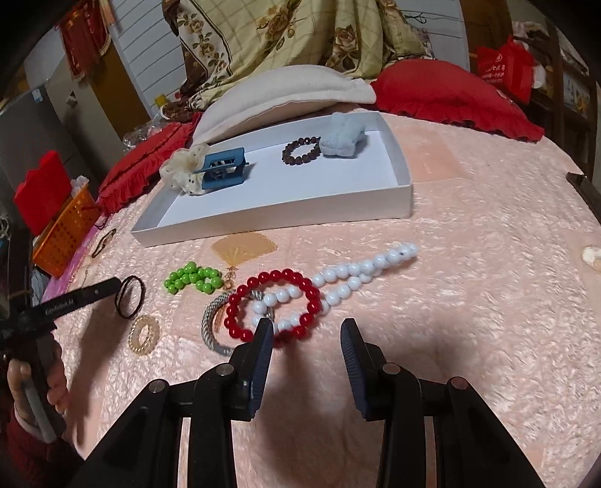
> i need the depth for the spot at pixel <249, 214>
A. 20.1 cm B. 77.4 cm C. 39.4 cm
A. 20.1 cm
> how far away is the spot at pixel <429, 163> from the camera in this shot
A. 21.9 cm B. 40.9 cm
A. 21.9 cm
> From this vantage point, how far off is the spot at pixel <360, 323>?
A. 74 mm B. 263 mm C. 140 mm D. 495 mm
C. 140 mm
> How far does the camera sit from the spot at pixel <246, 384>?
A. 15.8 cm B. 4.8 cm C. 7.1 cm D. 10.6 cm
C. 7.1 cm
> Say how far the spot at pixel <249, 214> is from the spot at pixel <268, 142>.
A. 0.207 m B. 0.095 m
A. 0.207 m
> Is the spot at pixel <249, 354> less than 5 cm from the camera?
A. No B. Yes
A. No
